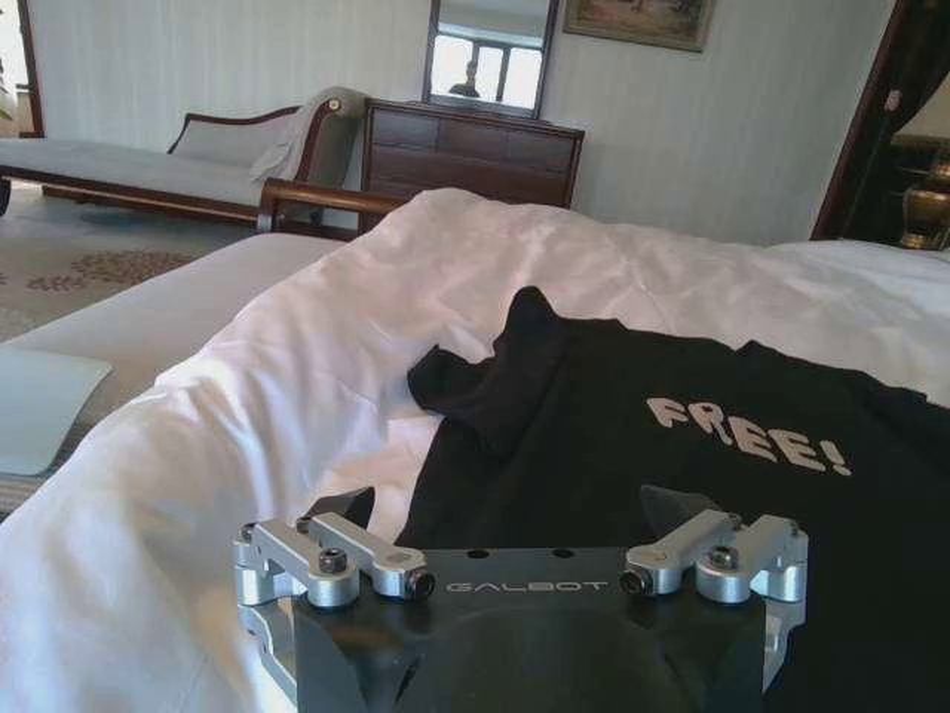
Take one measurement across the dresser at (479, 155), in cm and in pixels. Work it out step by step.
True size ≈ 113.8 cm
Edges: (364, 146), (577, 163)
Size in pixels = √((577 − 364)² + (163 − 146)²) = 214 px
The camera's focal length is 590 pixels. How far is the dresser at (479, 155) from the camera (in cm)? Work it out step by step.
Depth = focal length × true size ÷ size in pixels = 590 × 113.8 ÷ 214 = 313.7 cm
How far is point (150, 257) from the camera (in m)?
2.831
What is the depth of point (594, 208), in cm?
364.2
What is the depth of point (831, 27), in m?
3.216
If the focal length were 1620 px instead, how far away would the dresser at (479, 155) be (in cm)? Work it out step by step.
Depth = focal length × true size ÷ size in pixels = 1620 × 113.8 ÷ 214 = 861.5 cm
